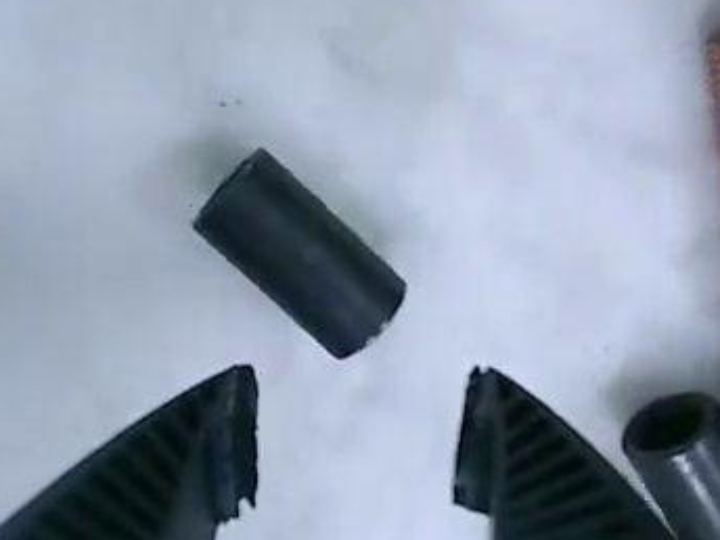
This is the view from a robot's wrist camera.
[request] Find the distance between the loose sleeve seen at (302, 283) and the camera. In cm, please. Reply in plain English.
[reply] Around 15.9 centimeters.
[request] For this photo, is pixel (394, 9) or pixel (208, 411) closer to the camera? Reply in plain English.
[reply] Pixel (208, 411) is nearer.
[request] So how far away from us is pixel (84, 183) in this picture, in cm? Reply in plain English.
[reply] Approximately 15.8 centimeters.
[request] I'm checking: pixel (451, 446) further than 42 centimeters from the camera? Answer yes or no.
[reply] no
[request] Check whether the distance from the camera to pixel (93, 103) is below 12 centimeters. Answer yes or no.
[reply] no
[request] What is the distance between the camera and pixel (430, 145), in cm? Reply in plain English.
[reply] The depth is 16.0 centimeters.
